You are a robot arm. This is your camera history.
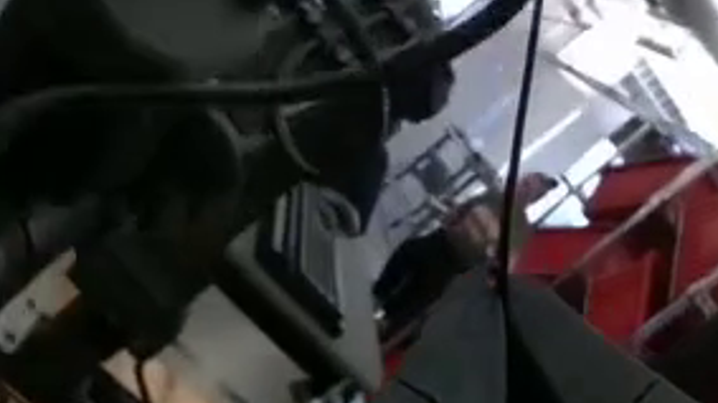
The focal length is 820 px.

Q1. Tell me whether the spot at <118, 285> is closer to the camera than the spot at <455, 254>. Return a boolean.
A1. true

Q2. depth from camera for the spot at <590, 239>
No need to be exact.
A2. 261cm

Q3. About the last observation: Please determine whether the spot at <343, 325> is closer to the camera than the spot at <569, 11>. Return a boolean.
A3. true

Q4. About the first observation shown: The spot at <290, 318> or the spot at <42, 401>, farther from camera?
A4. the spot at <290, 318>

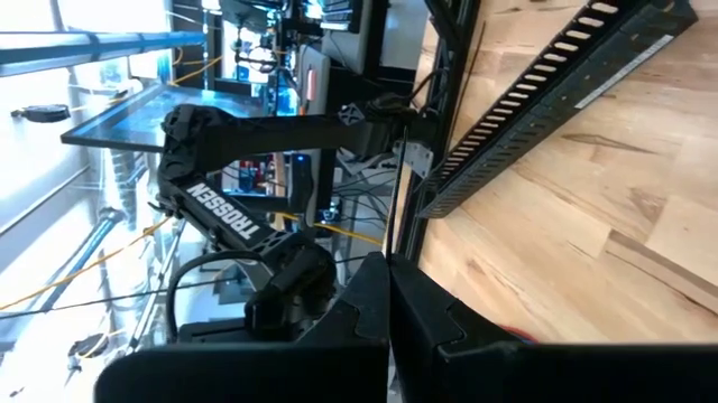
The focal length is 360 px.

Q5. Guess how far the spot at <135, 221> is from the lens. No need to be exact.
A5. 454cm

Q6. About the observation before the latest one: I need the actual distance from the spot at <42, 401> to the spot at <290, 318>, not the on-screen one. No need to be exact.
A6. 42cm

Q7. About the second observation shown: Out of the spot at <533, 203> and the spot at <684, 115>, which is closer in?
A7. the spot at <684, 115>

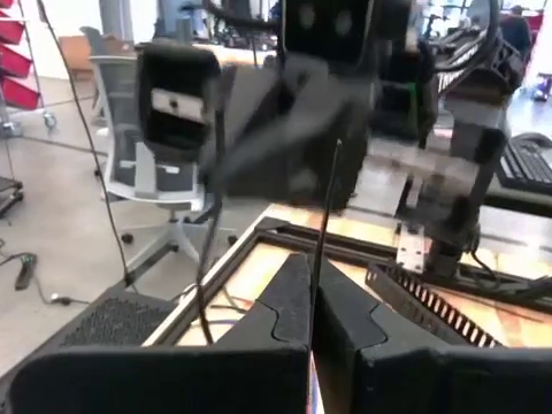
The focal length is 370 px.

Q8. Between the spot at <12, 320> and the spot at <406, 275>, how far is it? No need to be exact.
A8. 172cm

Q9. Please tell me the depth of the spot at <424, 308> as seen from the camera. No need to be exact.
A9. 57cm

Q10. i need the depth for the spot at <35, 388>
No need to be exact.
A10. 3cm

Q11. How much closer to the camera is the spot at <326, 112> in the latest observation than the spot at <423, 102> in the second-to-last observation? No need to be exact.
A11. 45cm

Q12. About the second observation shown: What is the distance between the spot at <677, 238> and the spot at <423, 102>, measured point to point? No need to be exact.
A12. 42cm

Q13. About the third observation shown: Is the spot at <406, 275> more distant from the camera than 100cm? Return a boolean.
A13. false

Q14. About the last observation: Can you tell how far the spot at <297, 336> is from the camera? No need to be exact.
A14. 6cm

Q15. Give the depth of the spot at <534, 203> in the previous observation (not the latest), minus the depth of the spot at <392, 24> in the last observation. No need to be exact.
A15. 22cm

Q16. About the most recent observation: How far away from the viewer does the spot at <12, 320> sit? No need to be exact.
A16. 161cm

